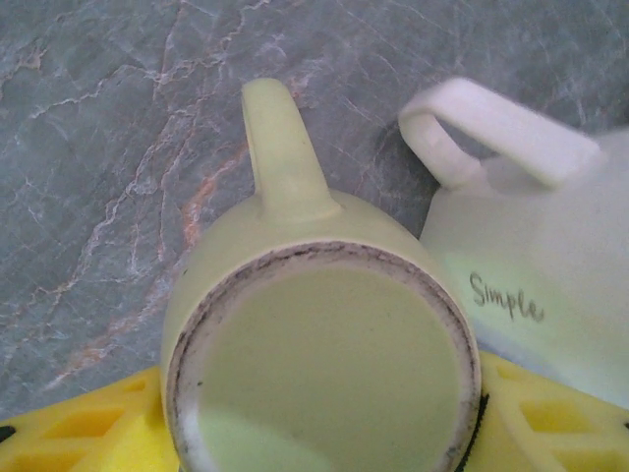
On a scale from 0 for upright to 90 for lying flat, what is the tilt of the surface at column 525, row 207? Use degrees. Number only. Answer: 2
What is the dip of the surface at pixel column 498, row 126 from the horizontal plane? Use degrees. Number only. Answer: 44
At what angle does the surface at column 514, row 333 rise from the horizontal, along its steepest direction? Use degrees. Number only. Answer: 87
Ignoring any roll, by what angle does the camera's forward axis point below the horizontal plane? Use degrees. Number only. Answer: 86
